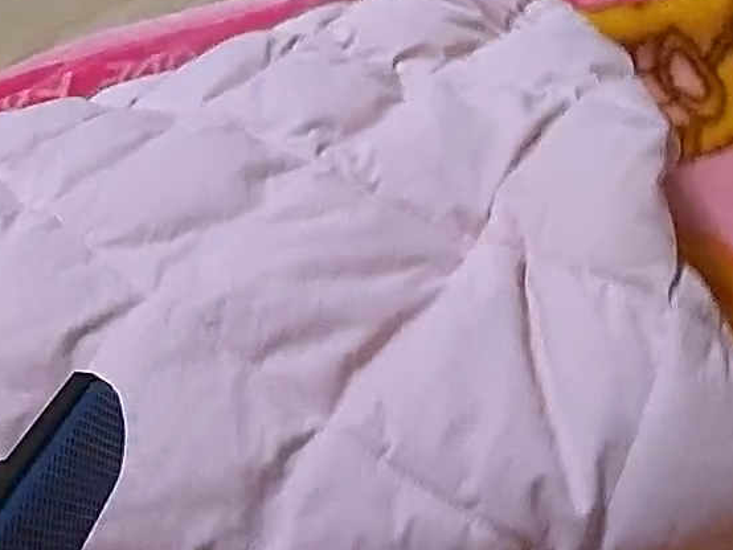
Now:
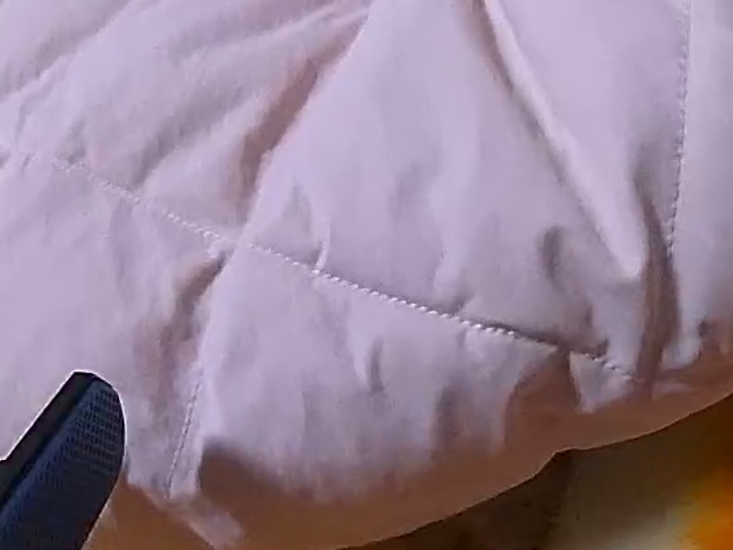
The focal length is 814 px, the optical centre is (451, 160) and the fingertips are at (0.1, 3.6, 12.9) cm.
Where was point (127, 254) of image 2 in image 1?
[244, 410]
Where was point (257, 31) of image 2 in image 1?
[363, 275]
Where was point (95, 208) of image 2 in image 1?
[222, 368]
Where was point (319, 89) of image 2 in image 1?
[402, 333]
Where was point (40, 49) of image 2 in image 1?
[179, 219]
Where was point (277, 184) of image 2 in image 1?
[363, 393]
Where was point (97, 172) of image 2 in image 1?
[227, 342]
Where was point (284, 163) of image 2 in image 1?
[370, 380]
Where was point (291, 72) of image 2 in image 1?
[386, 318]
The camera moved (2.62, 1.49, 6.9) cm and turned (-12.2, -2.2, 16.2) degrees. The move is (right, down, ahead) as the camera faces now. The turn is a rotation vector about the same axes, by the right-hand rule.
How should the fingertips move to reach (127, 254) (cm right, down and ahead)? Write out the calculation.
In image 1: (244, 410)
Lens distortion: noticeable, but triangulation still works here
Corrected for the turn = (244, 410) rotated by (12.2, 2.2, -16.2) degrees = (335, 271)
Parallax in x = 335 − 127 = 208 px
Pixels from centre = 335 − 451 = -116 px
Depth = (focal length × move right − pixels from centre × move ahead) / parallax = (814 × 2.62 − (-116) × 6.9) / 208 = (2132.68 − (-800.4)) / 208 = 2933.08 / 208 = 14.1 cm
Right of the camera ≈ -6.0 cm
Down from the camera ≈ 1.7 cm
From the fingertips = (right, down, depth) − fingertips = (-6.0, 1.7, 14.1) − (0.1, 3.6, 12.9) = (-6.1, -1.9, 1.2) cm
If I closed now, would that point be between the fingertips? no
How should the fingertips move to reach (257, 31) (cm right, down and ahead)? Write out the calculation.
In image 1: (363, 275)
Lens distortion: small
Corrected for the turn = (363, 275) rotated by (12.2, 2.2, -16.2) degrees = (406, 118)
Parallax in x = 406 − 257 = 149 px
Pixels from centre = 406 − 451 = -45 px
Depth = (focal length × move right − pixels from centre × move ahead) / parallax = (814 × 2.62 − (-45) × 6.9) / 149 = (2132.68 − (-310.5)) / 149 = 2443.18 / 149 = 16.4 cm
Right of the camera = (x − centre x) × depth / focal length = (257 − 451) × 16.4 / 814 = -3.9 cm
Down from the camera = (y − centre y) × depth / focal length = (31 − 160) × 16.4 / 814 = -2.6 cm
From the fingertips = (right, down, depth) − fingertips = (-3.9, -2.6, 16.4) − (0.1, 3.6, 12.9) = (-4.0, -6.2, 3.5) cm
If I closed now, would that point be between the fingertips? no
